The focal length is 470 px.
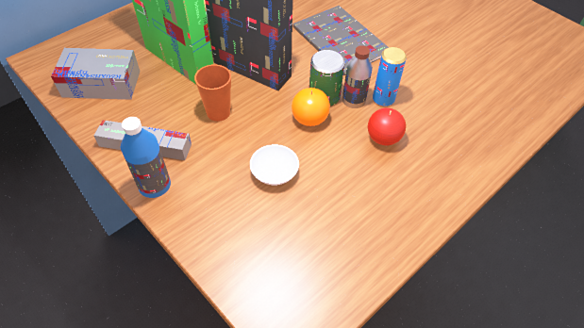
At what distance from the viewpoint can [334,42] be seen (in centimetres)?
121.4

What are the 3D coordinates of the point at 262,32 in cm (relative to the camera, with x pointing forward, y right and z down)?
(101.0, -6.2, -27.9)

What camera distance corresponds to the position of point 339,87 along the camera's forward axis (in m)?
1.056

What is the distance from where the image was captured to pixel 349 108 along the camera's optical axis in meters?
1.090

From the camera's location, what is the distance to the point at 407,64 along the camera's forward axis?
3.891 feet

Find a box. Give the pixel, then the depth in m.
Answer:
(96, 73), 1.049 m

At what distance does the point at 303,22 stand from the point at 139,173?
0.638m

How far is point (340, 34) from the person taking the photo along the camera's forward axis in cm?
123.6

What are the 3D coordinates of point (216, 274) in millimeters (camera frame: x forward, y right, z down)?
(838, -134, 197)

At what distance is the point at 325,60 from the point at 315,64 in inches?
0.95

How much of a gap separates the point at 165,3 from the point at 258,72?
0.249 metres

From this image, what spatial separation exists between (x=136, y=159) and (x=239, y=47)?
39.0 cm

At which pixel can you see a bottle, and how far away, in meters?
(144, 159), 0.841 meters

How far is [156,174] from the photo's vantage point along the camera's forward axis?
2.906 ft

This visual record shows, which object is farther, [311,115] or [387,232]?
[311,115]

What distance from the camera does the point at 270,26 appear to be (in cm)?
98.7

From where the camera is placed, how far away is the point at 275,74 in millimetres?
1083

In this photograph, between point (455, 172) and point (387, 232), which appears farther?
point (455, 172)
